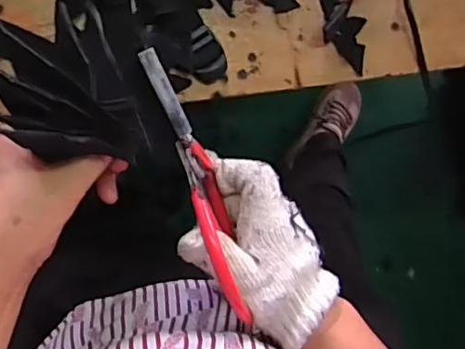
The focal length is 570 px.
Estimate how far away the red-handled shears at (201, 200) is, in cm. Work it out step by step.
Edges: (152, 47), (250, 324)
Real size across the line of sight ≈ 19.6 cm
Size in pixels = √((250 - 152)² + (324 - 47)²) = 294 px
Depth = focal length × real size / size in pixels = 570 × 19.6 / 294 = 38.0 cm
